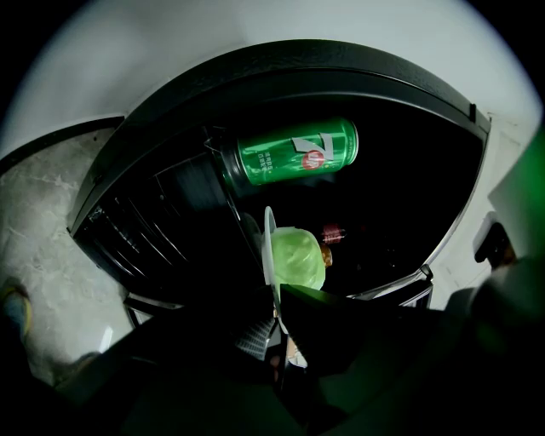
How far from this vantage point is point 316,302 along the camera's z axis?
6.1 cm
